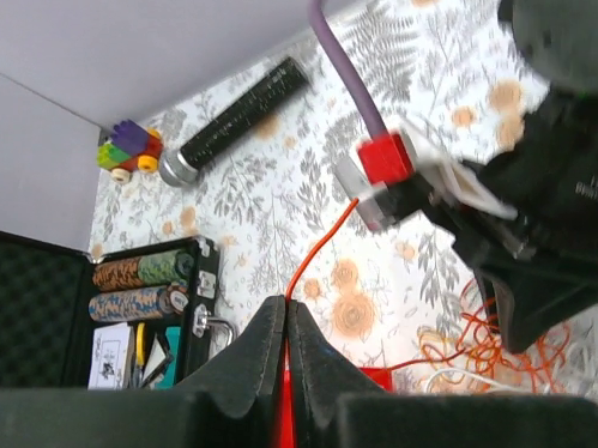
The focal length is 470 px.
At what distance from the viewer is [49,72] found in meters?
0.73

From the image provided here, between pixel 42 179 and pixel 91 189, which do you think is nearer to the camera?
pixel 42 179

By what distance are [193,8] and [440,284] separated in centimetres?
48.1

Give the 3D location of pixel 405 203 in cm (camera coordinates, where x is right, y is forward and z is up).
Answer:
(4.7, 20.9, 0.9)

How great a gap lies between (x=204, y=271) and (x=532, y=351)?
34.2cm

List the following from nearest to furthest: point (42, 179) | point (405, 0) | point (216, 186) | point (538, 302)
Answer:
1. point (538, 302)
2. point (405, 0)
3. point (216, 186)
4. point (42, 179)

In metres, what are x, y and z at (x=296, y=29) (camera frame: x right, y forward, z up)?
(-0.004, 0.663, 0.268)

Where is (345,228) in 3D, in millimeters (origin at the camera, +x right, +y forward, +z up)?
(47, 482, -5)

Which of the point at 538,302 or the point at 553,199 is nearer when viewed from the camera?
the point at 553,199

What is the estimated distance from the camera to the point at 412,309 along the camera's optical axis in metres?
0.41

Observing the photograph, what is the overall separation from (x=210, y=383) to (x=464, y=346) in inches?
13.46

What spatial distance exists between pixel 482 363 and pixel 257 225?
11.46 inches

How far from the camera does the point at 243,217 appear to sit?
0.57 m

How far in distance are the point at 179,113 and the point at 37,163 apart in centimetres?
23.9

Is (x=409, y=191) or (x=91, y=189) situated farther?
(x=91, y=189)

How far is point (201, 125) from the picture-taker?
2.239 feet

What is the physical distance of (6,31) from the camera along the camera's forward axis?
65.4 cm

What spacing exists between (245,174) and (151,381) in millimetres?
272

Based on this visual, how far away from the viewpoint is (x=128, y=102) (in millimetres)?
790

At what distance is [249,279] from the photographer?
0.53 m

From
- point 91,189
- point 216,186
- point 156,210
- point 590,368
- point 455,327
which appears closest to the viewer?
point 590,368

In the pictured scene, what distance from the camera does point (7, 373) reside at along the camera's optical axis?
559mm

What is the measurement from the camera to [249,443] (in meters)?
0.04
